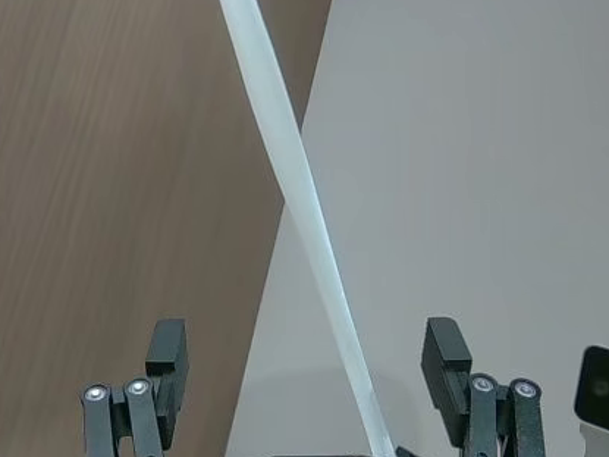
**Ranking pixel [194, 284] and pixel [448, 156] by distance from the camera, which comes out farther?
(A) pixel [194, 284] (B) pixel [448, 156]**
(B) pixel [448, 156]

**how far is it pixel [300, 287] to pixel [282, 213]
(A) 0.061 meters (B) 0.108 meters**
(B) 0.108 meters

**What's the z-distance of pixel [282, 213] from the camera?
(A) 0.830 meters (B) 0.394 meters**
(A) 0.830 meters

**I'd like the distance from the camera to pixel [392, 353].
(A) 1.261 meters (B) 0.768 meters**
(B) 0.768 meters

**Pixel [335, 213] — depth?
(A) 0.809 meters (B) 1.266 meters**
(A) 0.809 meters

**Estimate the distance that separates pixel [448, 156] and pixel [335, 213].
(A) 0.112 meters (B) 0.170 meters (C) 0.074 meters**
(B) 0.170 meters

